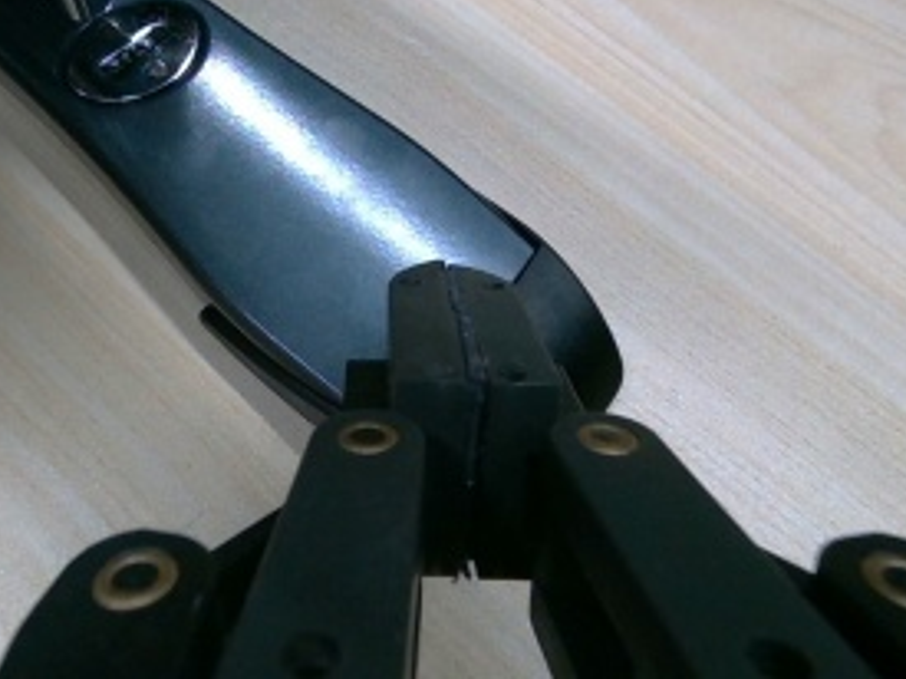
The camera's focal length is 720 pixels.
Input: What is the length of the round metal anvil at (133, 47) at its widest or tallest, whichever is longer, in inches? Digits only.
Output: 1.1
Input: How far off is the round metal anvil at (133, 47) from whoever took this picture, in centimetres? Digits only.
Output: 13.7
